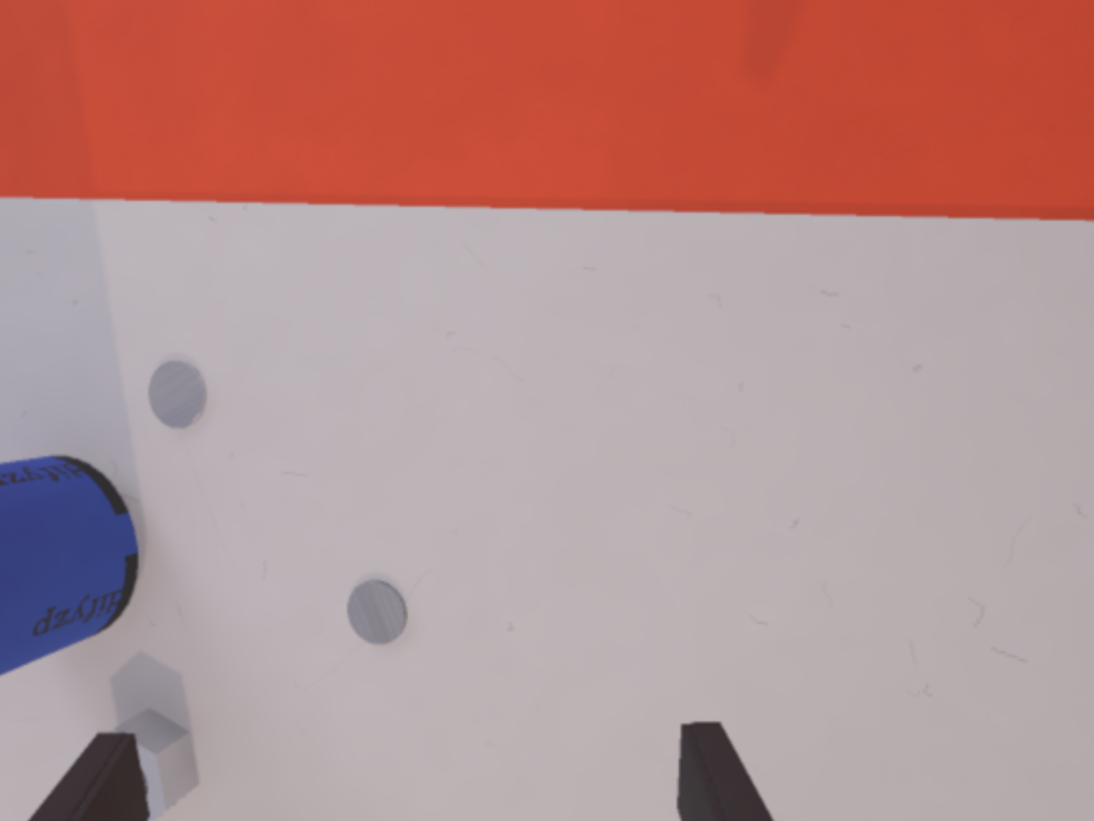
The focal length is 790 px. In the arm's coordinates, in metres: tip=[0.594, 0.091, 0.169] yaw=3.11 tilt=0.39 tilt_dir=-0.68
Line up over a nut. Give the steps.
Nut: pixel (162, 759)
Where the gripper would land: (569, 575)
Error right in the picture: about -0.135 m
Error up in the picture: about -0.066 m
Picture right, in the arm's axes = (cos(yaw), sin(yaw)) = (cos(3.11), sin(3.11)) = (-1.000, 0.032)
Picture up, in the arm's axes = (-sin(yaw), cos(yaw)) = (-0.032, -1.000)
Move = error right * picture right + error up * picture up = -0.135 * (-1.000, 0.032) + (-0.066) * (-0.032, -1.000) = (0.137, 0.062) m
New position = tip + move = (0.594, 0.091) + (0.137, 0.062) = (0.731, 0.153) m
Distance to move = sqrt(0.137^2 + 0.062^2) = 0.150 m
Lined up already (within 0.02 m)? 0.150 >= 0.02, so no
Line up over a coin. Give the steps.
Coin: pixel (377, 611)
Where the gripper would land: (569, 575)
Error right in the picture: about -0.061 m
Error up in the picture: about -0.014 m
Picture right, in the arm's axes = (cos(yaw), sin(yaw)) = (cos(3.11), sin(3.11)) = (-1.000, 0.032)
Picture up, in the arm's axes = (-sin(yaw), cos(yaw)) = (-0.032, -1.000)
Move = error right * picture right + error up * picture up = -0.061 * (-1.000, 0.032) + (-0.014) * (-0.032, -1.000) = (0.061, 0.012) m
New position = tip + move = (0.594, 0.091) + (0.061, 0.012) = (0.655, 0.103) m
Distance to move = sqrt(0.061^2 + 0.012^2) = 0.062 m
Lined up already (within 0.02 m)? 0.062 >= 0.02, so no
